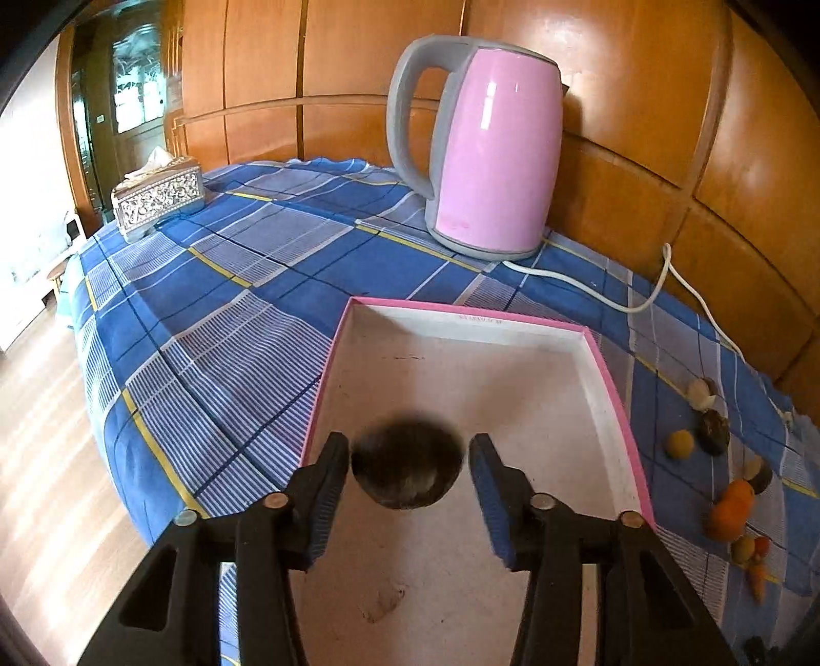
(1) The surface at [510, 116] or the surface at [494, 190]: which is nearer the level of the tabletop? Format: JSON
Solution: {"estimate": "surface at [494, 190]"}
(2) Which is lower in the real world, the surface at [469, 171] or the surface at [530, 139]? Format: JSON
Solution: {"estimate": "surface at [469, 171]"}
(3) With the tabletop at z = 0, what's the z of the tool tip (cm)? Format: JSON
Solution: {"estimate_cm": 4.6}
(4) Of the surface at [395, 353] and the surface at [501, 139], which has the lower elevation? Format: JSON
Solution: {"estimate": "surface at [395, 353]"}
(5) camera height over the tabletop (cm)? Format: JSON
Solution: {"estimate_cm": 16.6}
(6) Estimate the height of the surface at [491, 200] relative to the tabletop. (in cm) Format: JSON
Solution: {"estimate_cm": 6.9}
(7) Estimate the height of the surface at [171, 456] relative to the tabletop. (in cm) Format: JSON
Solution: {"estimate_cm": 0.0}
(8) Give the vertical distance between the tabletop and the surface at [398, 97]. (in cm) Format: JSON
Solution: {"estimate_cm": 16.4}
